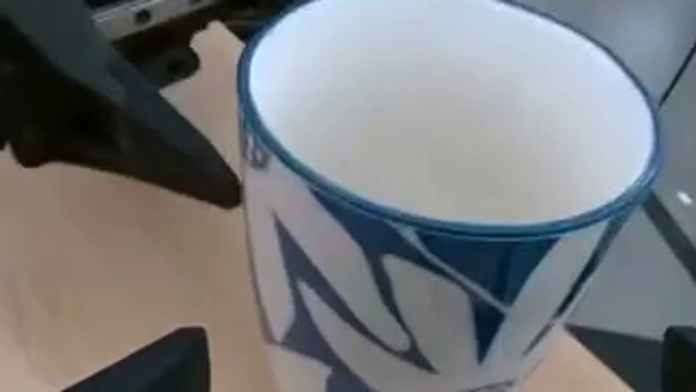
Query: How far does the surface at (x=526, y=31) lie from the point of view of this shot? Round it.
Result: 6 in
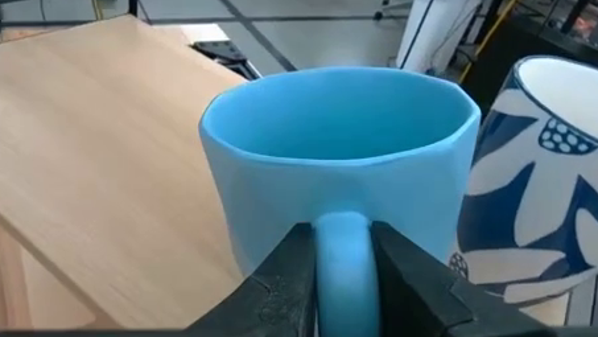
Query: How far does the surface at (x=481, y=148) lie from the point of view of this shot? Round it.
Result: 8 in
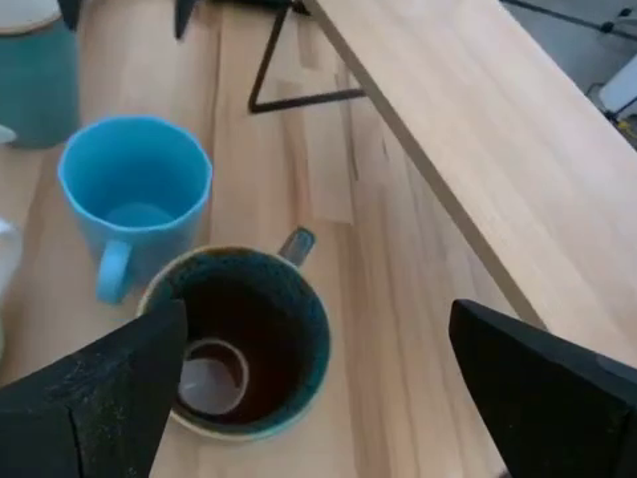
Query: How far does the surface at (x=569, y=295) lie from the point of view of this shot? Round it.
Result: 10 in
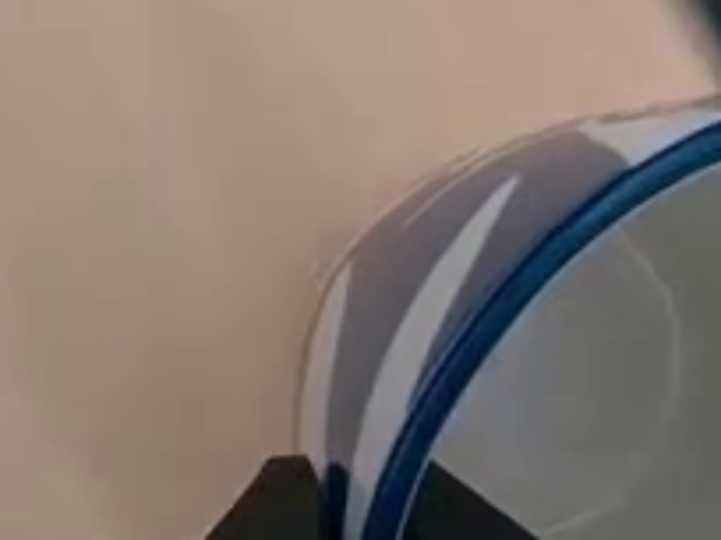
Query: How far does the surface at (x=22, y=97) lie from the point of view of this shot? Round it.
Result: 8 in
